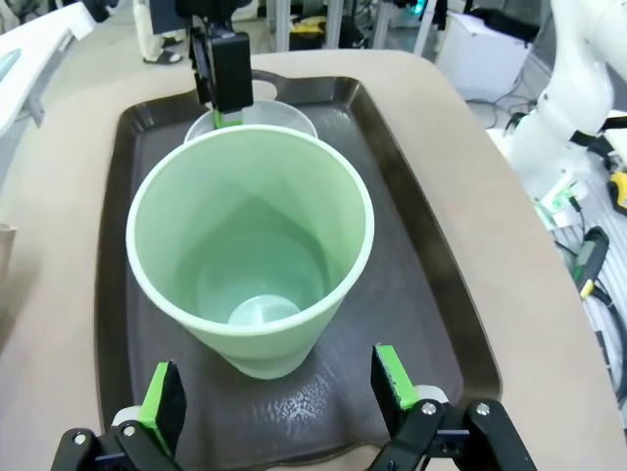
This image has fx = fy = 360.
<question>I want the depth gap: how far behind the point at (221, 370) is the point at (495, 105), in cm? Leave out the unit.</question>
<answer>167.1</answer>
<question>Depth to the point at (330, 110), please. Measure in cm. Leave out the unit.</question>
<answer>40.2</answer>
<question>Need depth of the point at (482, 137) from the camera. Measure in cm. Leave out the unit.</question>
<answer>40.2</answer>
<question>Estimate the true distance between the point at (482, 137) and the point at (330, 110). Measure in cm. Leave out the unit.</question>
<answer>19.7</answer>
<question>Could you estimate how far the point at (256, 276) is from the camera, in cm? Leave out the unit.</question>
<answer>22.7</answer>
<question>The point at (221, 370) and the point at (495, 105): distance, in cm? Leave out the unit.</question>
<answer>230.2</answer>
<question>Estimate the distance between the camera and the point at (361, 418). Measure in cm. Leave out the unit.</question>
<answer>23.3</answer>
